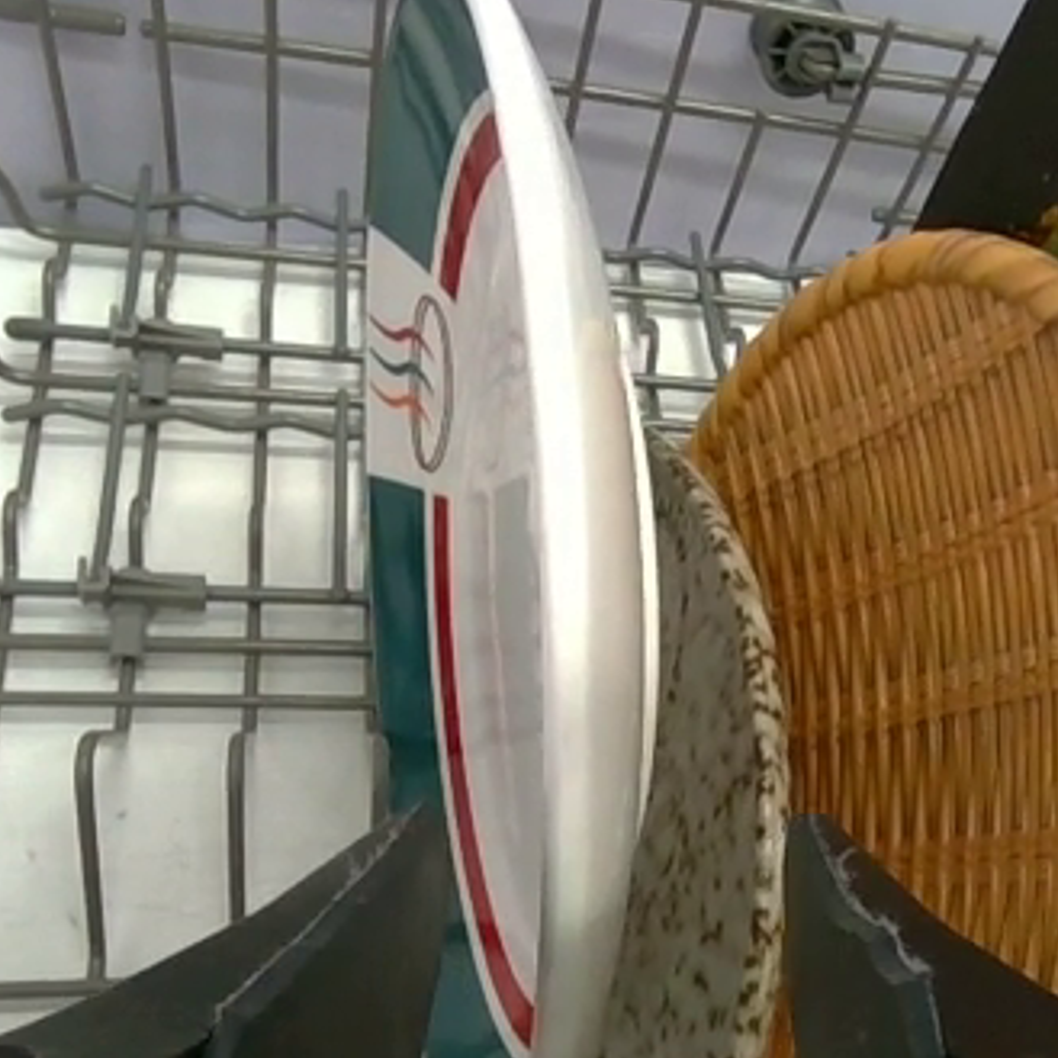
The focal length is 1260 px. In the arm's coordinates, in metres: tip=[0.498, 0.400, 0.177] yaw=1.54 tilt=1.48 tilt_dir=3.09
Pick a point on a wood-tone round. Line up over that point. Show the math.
Wood-tone round: at (956, 467)
Where the gripper would land: (613, 843)
Error right in the picture ≈ 0.061 m
Error up in the picture ≈ 0.090 m
Picture right, in the arm's axes = (cos(yaw), sin(yaw)) = (cos(1.54), sin(1.54)) = (0.031, 1.000)
Picture up, in the arm's axes = (-sin(yaw), cos(yaw)) = (-1.000, 0.031)
Move = error right × picture right + error up × picture up = 0.061 × (0.031, 1.000) + 0.090 × (-1.000, 0.031) = (-0.088, 0.064) m
Goal = tip + move = (0.498, 0.400) + (-0.088, 0.064) = (0.410, 0.464) m
Length of the move = √((-0.088)² + 0.064²) = 0.109 m
Lined up before the move (within 0.02 m)? 0.109 ≥ 0.02, so no
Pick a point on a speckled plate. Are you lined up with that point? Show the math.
Speckled plate: at (699, 975)
Where the gripper would land: (613, 843)
Error right in the picture ≈ 0.024 m
Error up in the picture ≈ 0.010 m, after correcting for the viewing angle (in raw pixels, the point is below the landing spot)
Picture right, in the arm's axes = (cos(yaw), sin(yaw)) = (cos(1.54), sin(1.54)) = (0.031, 1.000)
Picture up, in the arm's axes = (-sin(yaw), cos(yaw)) = (-1.000, 0.031)
Move = error right × picture right + error up × picture up = 0.024 × (0.031, 1.000) + 0.010 × (-1.000, 0.031) = (-0.009, 0.024) m
Goal = tip + move = (0.498, 0.400) + (-0.009, 0.024) = (0.489, 0.424) m
Length of the move = √((-0.009)² + 0.024²) = 0.026 m
Lined up (within 0.02 m)? 0.026 ≥ 0.02, so no
